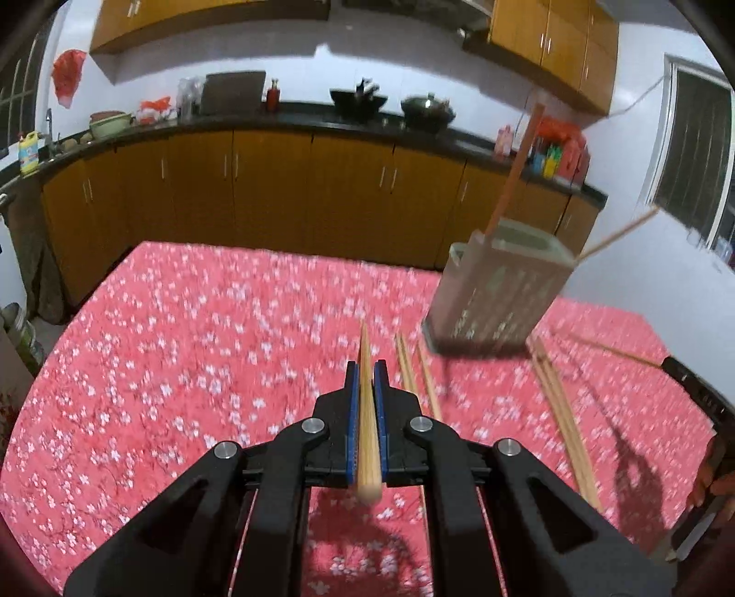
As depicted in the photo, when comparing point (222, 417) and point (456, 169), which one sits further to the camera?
point (456, 169)

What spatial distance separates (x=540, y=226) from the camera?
1.507m

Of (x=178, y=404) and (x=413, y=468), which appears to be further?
(x=178, y=404)

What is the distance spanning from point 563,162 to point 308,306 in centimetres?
205.3

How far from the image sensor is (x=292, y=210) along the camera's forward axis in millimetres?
1332

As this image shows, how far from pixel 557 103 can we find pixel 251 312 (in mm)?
2525

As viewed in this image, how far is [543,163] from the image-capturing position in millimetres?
1591

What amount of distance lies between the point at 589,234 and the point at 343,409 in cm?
224.8

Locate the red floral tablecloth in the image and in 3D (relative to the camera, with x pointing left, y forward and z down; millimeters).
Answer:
[183, 358], at (179, 230, 59)

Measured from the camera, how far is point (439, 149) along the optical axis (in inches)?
47.54

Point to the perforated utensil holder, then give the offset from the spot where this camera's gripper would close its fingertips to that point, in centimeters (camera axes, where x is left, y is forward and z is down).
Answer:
(496, 295), offset (-12.6, 12.5, -3.8)

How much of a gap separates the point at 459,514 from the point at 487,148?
7.081 feet

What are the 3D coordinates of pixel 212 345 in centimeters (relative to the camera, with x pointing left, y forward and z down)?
(15.5, 25.3, 4.7)

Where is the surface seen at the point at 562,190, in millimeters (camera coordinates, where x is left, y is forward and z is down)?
(-1216, 1357, -670)

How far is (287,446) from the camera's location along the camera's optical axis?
0.069m

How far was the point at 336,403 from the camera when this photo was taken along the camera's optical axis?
0.092m

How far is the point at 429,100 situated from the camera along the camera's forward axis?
1241 mm

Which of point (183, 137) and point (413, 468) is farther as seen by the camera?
point (183, 137)

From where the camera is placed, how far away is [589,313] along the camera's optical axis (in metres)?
0.461
